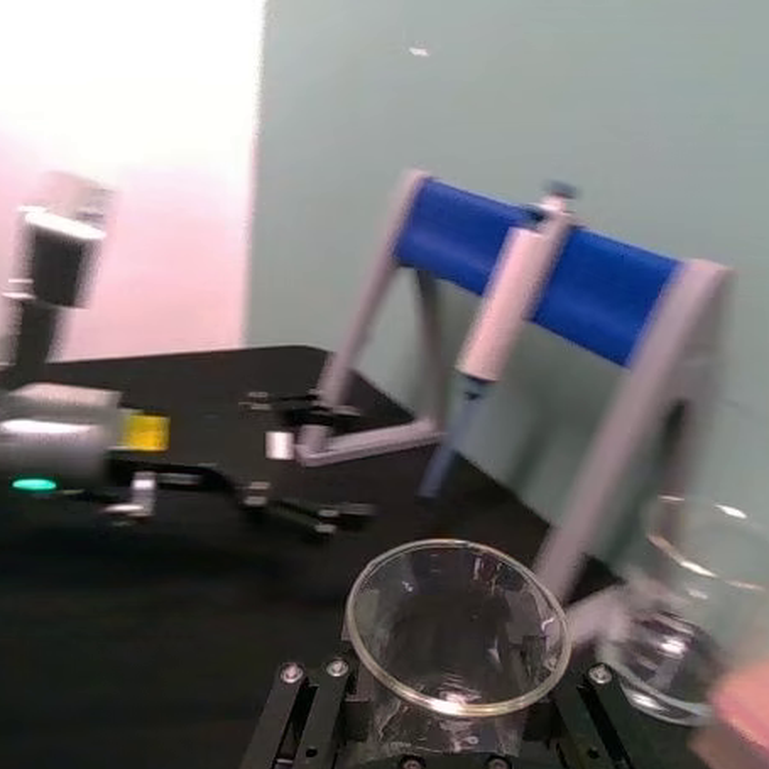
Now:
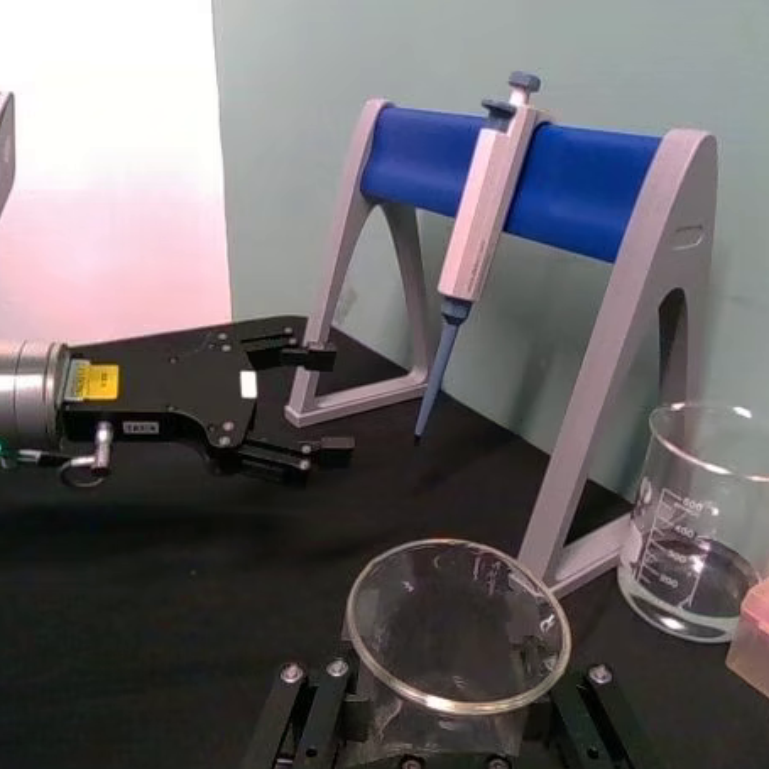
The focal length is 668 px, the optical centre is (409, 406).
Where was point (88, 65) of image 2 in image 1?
[137, 85]
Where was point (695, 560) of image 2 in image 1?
[676, 642]
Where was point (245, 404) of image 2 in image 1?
[276, 465]
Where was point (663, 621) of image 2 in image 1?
[637, 697]
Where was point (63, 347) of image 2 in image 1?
[118, 399]
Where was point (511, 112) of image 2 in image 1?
[546, 216]
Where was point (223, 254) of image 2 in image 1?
[244, 274]
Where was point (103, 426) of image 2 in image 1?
[147, 476]
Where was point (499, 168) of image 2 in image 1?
[530, 266]
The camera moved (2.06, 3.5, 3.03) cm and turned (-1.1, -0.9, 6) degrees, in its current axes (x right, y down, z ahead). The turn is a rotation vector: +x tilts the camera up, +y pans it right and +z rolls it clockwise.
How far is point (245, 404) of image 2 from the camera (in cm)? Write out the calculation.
In image 1: (276, 465)
Lens distortion: small
Corrected for the turn = (276, 465) rotated by (1.1, 0.9, -6) degrees = (293, 465)
Parallax in y = 465 - 404 = 61 px
Pixels from centre = 465 - 406 = 59 px
Depth = (focal length · move down - pixels from centre · move ahead) / parallax = (668 · 3.5 - 59 · 3.03) / 61 = (2338 - 178.77) / 61 = 2159.23 / 61 = 35.4 cm
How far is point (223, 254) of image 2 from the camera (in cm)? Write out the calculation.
In image 1: (244, 274)
Lens distortion: small
Corrected for the turn = (244, 274) rotated by (1.1, 0.9, -6) degrees = (241, 279)
Parallax in y = 279 - 254 = 25 px
Pixels from centre = 279 - 406 = -127 px
Depth = (focal length · move down - pixels from centre · move ahead) / parallax = (668 · 3.5 - (-127) · 3.03) / 25 = (2338 - (-384.81)) / 25 = 2722.81 / 25 = 108.9 cm
